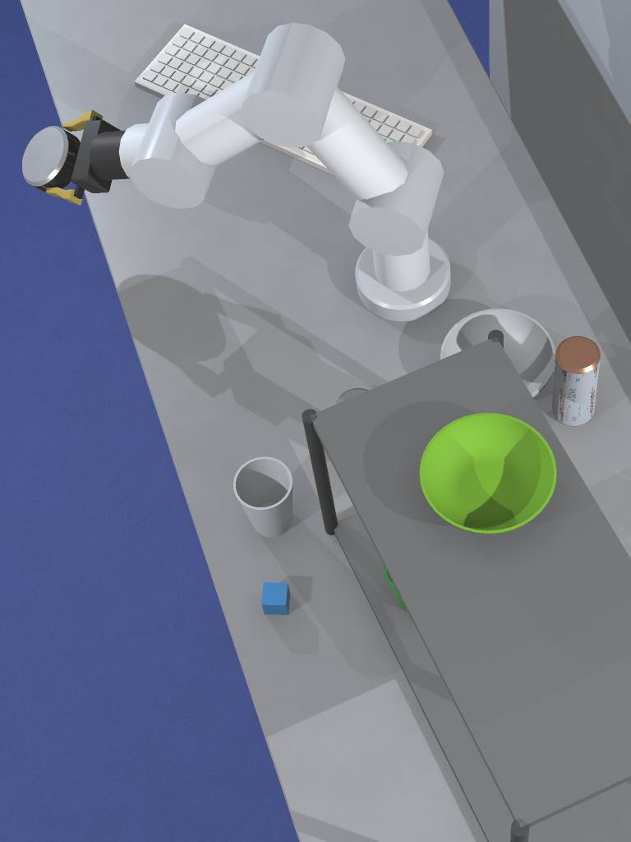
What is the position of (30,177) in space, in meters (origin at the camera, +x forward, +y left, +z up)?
(2.080, 0.376, 0.321)

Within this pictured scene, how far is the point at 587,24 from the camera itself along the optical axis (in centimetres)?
246.5

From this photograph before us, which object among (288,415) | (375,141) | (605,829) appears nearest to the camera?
(605,829)

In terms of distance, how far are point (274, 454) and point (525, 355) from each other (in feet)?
1.145

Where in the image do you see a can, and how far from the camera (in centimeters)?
[50, 159], 206.6 centimeters

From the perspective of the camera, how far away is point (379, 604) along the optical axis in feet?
6.149

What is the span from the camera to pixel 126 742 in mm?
2704

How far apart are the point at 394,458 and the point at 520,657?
257 millimetres

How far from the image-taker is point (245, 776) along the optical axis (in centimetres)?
265.4

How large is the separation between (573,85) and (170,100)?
94.5 cm

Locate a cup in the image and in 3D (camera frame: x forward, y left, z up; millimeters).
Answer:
(265, 491), at (1947, 61, -87)

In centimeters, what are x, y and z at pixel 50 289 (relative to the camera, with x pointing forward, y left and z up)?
(320.2, 53.8, 26.8)

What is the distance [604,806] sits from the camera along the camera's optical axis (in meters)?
1.729

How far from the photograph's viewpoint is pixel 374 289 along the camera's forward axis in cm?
207.7

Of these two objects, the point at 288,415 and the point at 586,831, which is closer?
the point at 586,831

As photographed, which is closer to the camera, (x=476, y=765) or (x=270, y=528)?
(x=476, y=765)

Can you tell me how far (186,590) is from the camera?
2836 mm

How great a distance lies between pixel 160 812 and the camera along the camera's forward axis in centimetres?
263.6

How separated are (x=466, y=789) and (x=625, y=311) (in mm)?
1241
